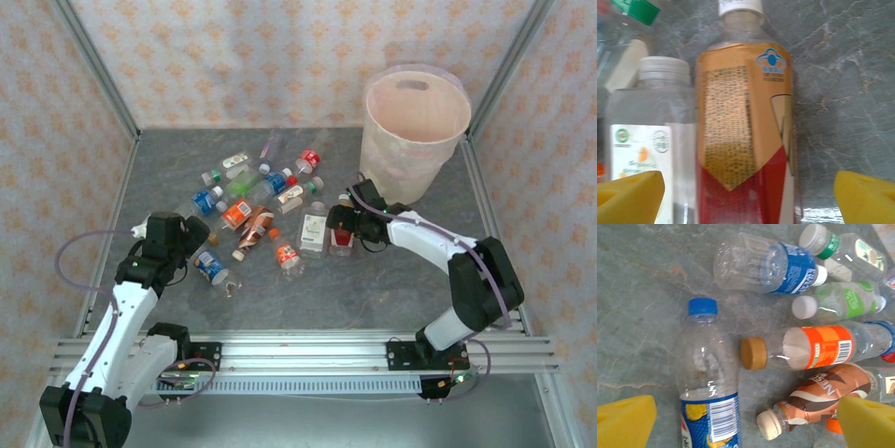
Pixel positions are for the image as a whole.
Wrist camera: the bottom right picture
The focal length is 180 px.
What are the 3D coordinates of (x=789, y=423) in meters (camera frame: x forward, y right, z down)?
(0.219, 0.055, 0.104)

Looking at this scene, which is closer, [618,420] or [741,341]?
[618,420]

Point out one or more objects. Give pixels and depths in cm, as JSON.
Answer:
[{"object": "blue label", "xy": [701, 423], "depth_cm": 15.7}, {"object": "orange-labelled bottle", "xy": [816, 348], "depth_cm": 22.2}, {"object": "brown-sleeved bottle", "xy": [816, 404], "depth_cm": 22.7}]

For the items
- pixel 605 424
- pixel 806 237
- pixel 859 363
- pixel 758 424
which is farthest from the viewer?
pixel 859 363

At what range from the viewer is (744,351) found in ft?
0.721

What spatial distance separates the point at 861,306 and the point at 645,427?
1.004ft

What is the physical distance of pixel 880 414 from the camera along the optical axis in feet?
0.231

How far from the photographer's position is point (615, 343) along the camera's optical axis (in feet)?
0.593

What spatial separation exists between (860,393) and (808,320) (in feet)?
0.416

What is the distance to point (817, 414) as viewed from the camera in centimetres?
22.7

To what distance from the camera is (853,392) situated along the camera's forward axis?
23.9 cm

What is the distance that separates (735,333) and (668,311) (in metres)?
0.086

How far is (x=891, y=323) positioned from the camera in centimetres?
31.2

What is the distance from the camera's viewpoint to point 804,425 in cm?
27.5

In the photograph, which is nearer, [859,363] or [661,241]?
[661,241]

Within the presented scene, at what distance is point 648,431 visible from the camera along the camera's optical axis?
0.290 ft

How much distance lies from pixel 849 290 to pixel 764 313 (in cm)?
12.8

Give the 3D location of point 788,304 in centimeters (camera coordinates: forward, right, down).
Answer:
(28.5, 7.0, -4.9)
